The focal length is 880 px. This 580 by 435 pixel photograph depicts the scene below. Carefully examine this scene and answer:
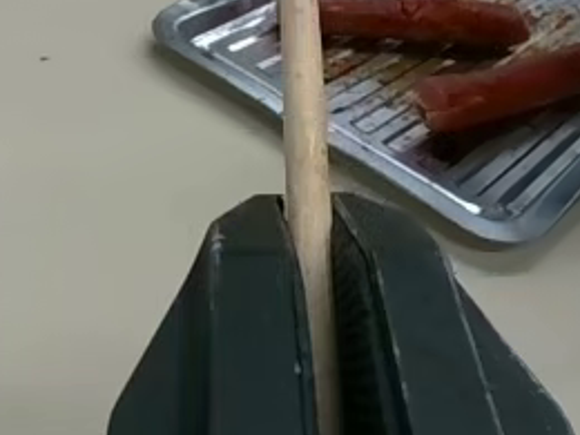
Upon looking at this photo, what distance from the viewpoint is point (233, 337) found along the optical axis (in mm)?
68

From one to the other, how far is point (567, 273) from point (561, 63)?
3.07 inches

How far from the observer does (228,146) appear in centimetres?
26.5

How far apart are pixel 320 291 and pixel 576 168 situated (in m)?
0.203

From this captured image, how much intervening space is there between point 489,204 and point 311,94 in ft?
0.504

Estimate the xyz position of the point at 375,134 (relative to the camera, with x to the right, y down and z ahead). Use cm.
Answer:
(2.5, -2.5, 26.9)

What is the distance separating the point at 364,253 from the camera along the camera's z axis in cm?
7.9

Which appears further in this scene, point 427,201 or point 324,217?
point 427,201

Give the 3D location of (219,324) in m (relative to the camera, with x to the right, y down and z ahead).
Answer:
(-0.006, 0.008, 0.069)

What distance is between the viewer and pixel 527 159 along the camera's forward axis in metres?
0.271

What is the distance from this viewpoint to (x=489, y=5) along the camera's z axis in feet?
1.020

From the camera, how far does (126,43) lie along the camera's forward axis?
0.296 metres

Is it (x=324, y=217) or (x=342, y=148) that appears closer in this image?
(x=324, y=217)

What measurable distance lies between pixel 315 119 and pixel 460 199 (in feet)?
0.503

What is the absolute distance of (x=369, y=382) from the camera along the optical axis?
0.069 metres

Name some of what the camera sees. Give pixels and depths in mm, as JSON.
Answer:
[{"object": "wooden skewer", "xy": [297, 59], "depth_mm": 111}]

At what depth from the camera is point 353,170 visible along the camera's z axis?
257mm
